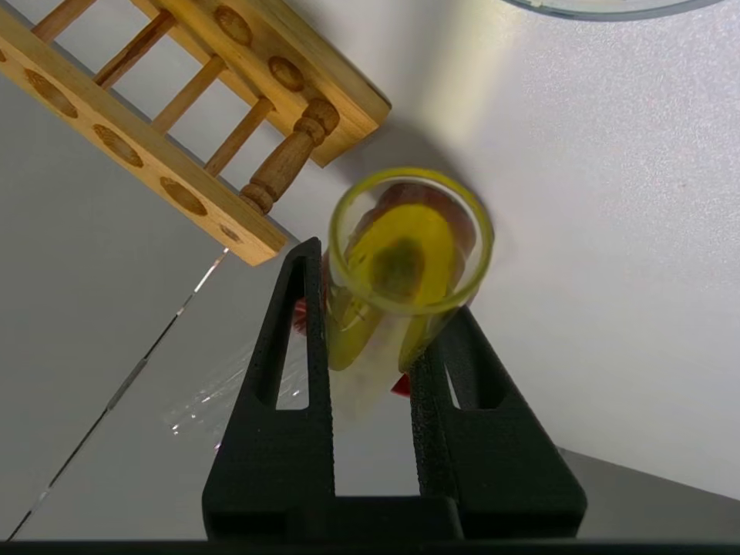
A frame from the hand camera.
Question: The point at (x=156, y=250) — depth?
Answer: 14.7 in

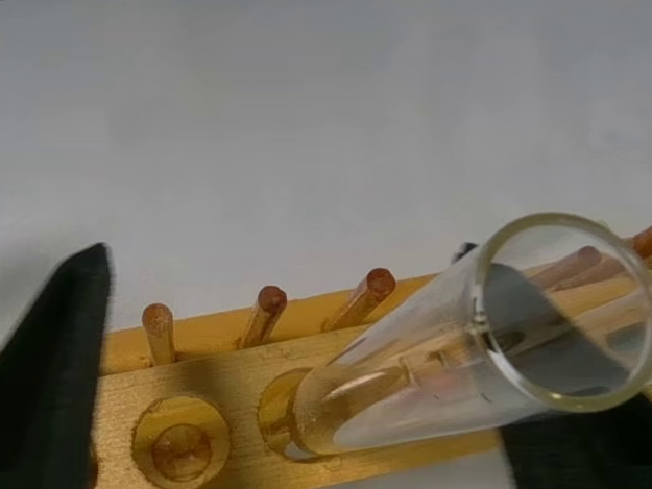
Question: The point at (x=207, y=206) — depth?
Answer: 10.1 in

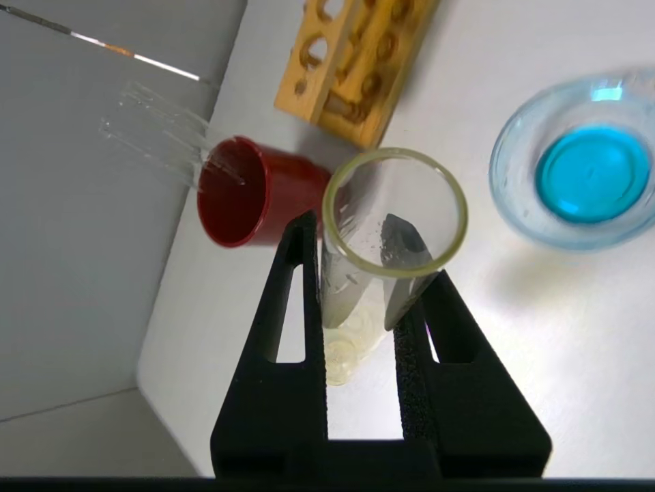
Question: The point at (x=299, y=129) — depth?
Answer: 15.8 in

